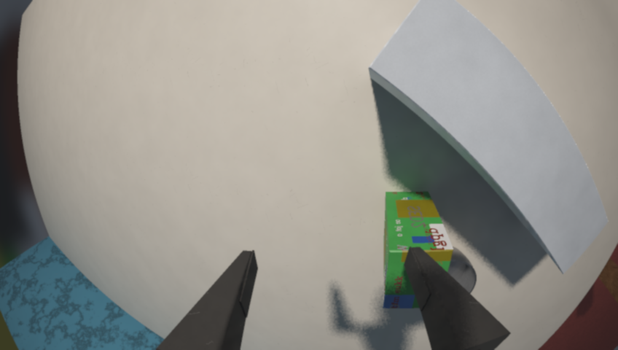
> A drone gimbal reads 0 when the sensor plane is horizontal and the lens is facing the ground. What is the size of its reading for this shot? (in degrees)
24°
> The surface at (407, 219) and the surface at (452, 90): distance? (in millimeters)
112 millimetres
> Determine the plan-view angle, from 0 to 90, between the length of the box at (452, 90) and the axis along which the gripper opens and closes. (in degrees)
35°
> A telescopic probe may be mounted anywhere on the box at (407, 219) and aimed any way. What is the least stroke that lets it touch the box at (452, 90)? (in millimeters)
51 millimetres
